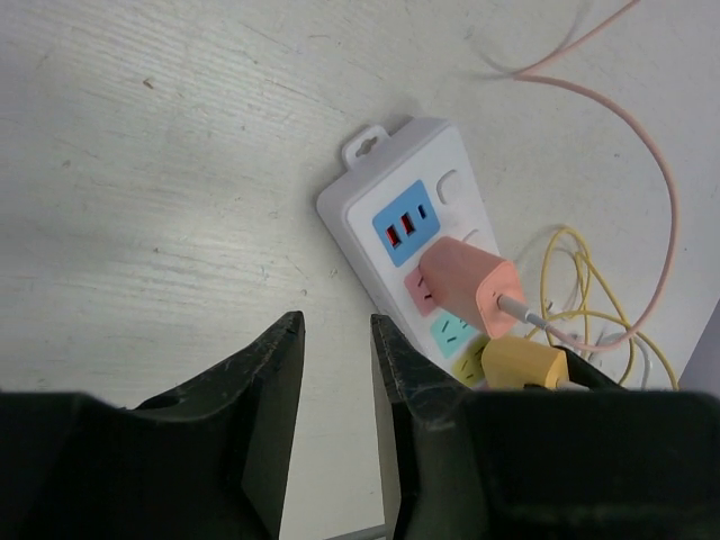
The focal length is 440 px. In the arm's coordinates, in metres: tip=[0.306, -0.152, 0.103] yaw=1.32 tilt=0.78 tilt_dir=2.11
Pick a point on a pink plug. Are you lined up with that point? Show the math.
Pink plug: pixel (466, 278)
Where the gripper would land if lowered vertically: (242, 257)
Gap right in the picture ≈ 0.086 m
Gap up in the picture ≈ -0.009 m
Picture right, in the arm's axes = (cos(yaw), sin(yaw)) = (cos(1.32), sin(1.32)) = (0.248, 0.969)
Picture up, in the arm's axes = (-sin(yaw), cos(yaw)) = (-0.969, 0.248)
Move = gap right × picture right + gap up × picture up = 0.086 × (0.248, 0.969) + (-0.009) × (-0.969, 0.248) = (0.030, 0.081) m
Goal = tip + move = (0.306, -0.152) + (0.030, 0.081) = (0.336, -0.071) m
Length of the move = √(0.030² + 0.081²) = 0.086 m
Lined up (within 0.02 m)? 0.086 ≥ 0.02, so no
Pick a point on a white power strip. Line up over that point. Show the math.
White power strip: pixel (406, 194)
Where the gripper would land if lowered vertically: (242, 257)
Gap right in the picture ≈ 0.073 m
Gap up in the picture ≈ 0.029 m
Picture right, in the arm's axes = (cos(yaw), sin(yaw)) = (cos(1.32), sin(1.32)) = (0.248, 0.969)
Picture up, in the arm's axes = (-sin(yaw), cos(yaw)) = (-0.969, 0.248)
Move = gap right × picture right + gap up × picture up = 0.073 × (0.248, 0.969) + 0.029 × (-0.969, 0.248) = (-0.010, 0.078) m
Goal = tip + move = (0.306, -0.152) + (-0.010, 0.078) = (0.296, -0.074) m
Length of the move = √((-0.010)² + 0.078²) = 0.079 m
Already lined up (within 0.02 m)? 0.079 ≥ 0.02, so no
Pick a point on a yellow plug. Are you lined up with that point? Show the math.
Yellow plug: pixel (515, 362)
Where the gripper would land if lowered vertically: (242, 257)
Gap right in the picture ≈ 0.144 m
Gap up in the picture ≈ -0.078 m
Picture right, in the arm's axes = (cos(yaw), sin(yaw)) = (cos(1.32), sin(1.32)) = (0.248, 0.969)
Picture up, in the arm's axes = (-sin(yaw), cos(yaw)) = (-0.969, 0.248)
Move = gap right × picture right + gap up × picture up = 0.144 × (0.248, 0.969) + (-0.078) × (-0.969, 0.248) = (0.111, 0.120) m
Goal = tip + move = (0.306, -0.152) + (0.111, 0.120) = (0.417, -0.032) m
Length of the move = √(0.111² + 0.120²) = 0.163 m
Lined up (within 0.02 m)? 0.163 ≥ 0.02, so no
